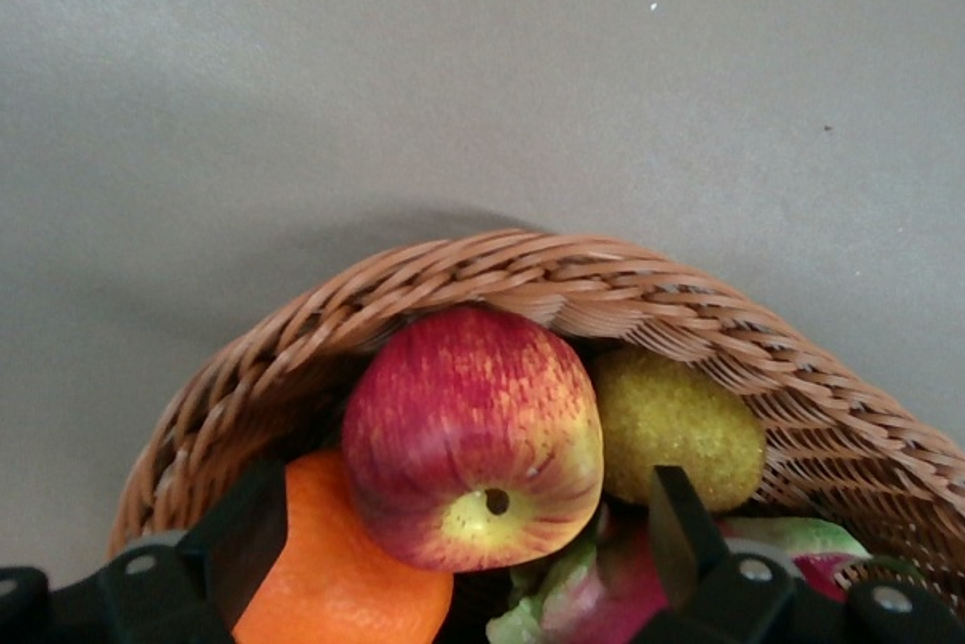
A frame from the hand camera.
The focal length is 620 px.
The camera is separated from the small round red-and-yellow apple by 14.4cm.
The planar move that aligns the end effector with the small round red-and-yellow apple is 0.2cm right and 2.4cm up.
